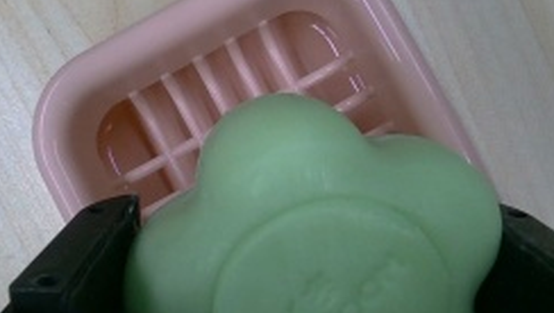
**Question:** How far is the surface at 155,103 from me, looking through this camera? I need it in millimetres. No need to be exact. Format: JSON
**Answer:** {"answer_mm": 121}

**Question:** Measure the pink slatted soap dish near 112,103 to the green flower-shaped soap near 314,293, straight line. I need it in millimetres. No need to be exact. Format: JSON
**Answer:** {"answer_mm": 68}

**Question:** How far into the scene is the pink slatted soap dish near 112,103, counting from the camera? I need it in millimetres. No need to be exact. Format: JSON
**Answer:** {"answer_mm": 112}

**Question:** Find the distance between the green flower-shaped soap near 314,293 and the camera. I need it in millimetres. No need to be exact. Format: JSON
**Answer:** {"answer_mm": 71}

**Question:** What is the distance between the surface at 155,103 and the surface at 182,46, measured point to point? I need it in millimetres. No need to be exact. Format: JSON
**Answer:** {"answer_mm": 18}

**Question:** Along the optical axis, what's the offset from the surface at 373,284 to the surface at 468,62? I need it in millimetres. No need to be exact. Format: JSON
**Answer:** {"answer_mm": 72}

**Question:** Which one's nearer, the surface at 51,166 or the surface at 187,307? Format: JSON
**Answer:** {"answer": "surface at 187,307"}

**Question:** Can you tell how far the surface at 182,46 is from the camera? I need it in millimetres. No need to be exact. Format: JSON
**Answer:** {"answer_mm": 111}

